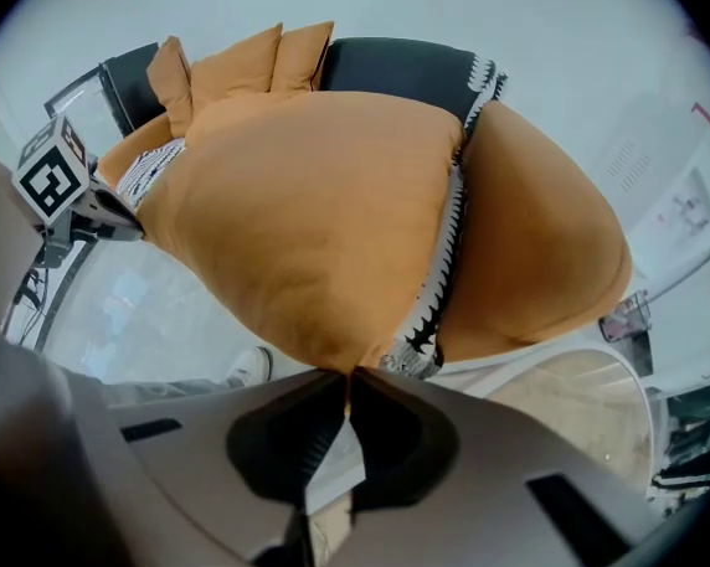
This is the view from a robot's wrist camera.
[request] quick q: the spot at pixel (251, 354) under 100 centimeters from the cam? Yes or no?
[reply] Yes
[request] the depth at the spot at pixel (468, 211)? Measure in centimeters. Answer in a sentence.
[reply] Relative to the camera, the spot at pixel (468, 211) sits at a depth of 24.9 centimeters.
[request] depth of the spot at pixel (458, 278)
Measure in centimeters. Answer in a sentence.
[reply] The distance between the lens and the spot at pixel (458, 278) is 22.0 centimeters.
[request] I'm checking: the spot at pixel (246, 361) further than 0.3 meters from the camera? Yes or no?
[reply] Yes
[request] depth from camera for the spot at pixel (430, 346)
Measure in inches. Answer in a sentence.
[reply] In this image, the depth of the spot at pixel (430, 346) is roughly 8.9 inches.
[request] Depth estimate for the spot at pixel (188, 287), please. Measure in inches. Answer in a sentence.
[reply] In camera coordinates, the spot at pixel (188, 287) has a depth of 24.3 inches.
